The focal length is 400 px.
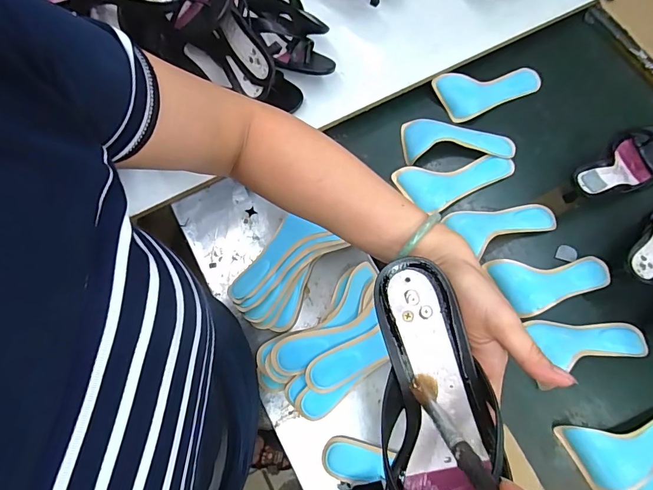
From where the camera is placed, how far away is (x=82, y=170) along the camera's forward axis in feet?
0.61

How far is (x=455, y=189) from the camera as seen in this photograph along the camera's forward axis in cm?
63.6

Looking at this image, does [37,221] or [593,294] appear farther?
[593,294]

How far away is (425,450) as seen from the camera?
305mm

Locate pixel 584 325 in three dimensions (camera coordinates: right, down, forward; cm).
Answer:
(37.8, 11.8, 57.9)

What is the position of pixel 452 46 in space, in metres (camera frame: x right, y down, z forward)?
(0.231, -0.365, 0.726)

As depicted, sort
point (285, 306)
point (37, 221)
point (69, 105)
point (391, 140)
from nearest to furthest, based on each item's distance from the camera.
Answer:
point (37, 221) < point (69, 105) < point (285, 306) < point (391, 140)

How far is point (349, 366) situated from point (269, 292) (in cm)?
14.3

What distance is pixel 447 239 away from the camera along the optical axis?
30.6 centimetres

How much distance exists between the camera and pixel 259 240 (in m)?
0.59

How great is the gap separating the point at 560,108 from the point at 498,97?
11.2cm

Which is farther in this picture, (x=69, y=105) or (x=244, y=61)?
(x=244, y=61)

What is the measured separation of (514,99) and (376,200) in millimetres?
537

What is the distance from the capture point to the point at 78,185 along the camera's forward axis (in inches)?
7.15

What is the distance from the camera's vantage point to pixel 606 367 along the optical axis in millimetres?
575

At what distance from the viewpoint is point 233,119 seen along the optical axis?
307 mm

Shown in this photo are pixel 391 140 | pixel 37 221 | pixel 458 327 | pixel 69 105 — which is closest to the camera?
pixel 37 221

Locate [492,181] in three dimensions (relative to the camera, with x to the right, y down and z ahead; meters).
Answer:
(0.275, -0.105, 0.654)

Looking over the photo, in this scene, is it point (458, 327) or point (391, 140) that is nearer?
point (458, 327)

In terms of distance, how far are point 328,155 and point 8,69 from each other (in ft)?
0.69

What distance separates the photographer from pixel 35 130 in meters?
0.17

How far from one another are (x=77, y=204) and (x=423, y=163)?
552 millimetres

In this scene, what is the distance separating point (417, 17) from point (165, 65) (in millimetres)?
618
